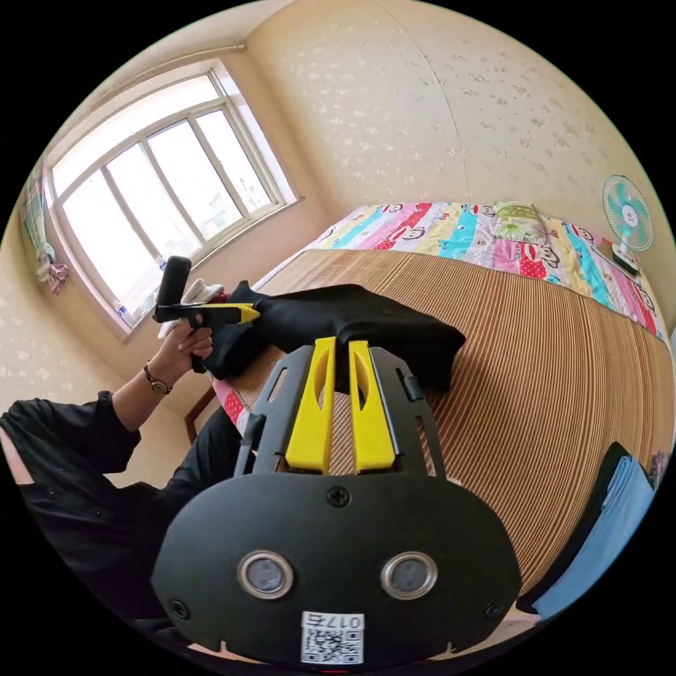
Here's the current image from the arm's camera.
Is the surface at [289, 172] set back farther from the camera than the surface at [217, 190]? yes
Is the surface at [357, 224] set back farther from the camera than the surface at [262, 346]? yes
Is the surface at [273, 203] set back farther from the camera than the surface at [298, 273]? yes
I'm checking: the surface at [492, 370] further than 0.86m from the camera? no
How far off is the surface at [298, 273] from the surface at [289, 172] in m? 1.41m
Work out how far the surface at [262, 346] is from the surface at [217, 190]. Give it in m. 1.80m
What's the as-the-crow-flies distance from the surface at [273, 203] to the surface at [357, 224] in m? 1.12m
